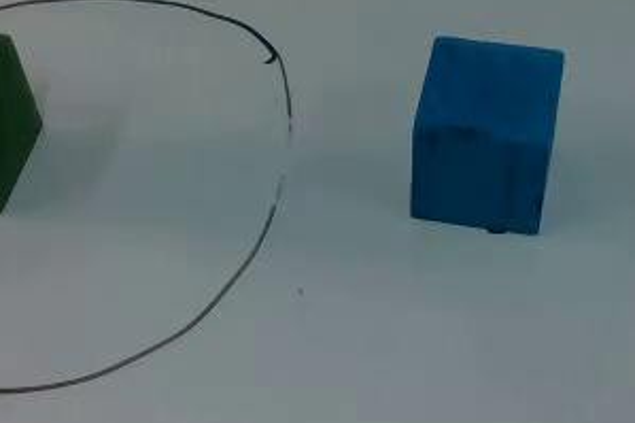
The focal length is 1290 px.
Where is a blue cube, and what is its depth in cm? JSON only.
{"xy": [487, 134], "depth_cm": 45.5}
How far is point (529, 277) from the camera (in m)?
0.479
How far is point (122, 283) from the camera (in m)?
0.478
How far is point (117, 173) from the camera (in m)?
0.514
